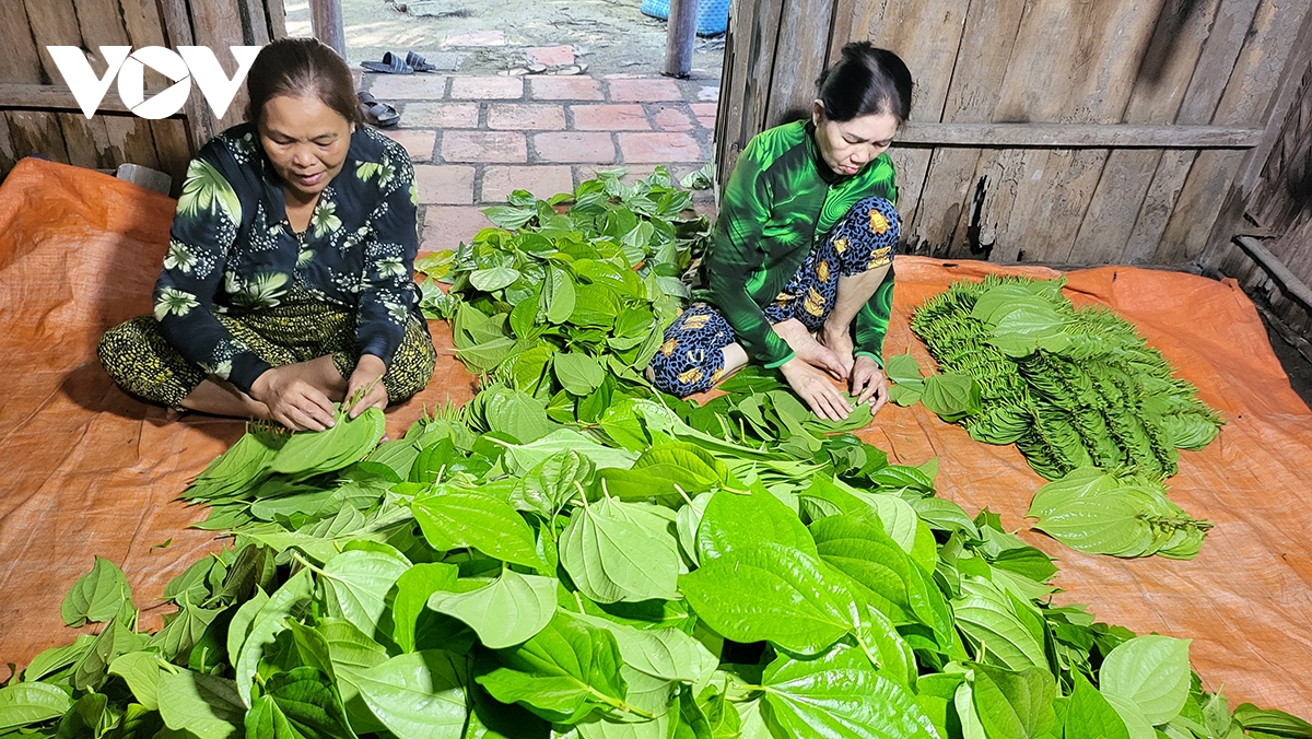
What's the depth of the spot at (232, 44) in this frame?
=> 210.0 cm.
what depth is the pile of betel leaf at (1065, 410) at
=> Roughly 176.4 cm.
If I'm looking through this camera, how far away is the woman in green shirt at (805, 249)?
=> Maybe 180.7 cm.
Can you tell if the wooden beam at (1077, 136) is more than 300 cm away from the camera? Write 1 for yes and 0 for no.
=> 0
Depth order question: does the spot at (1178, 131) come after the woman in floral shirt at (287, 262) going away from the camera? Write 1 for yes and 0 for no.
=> 1
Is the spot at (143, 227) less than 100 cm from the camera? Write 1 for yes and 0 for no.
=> 0
